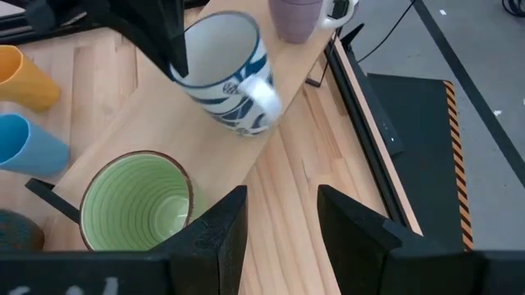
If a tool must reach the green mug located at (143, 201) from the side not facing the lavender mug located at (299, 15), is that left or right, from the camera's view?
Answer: Left.
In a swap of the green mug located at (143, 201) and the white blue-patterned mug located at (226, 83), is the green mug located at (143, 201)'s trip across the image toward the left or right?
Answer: Right.
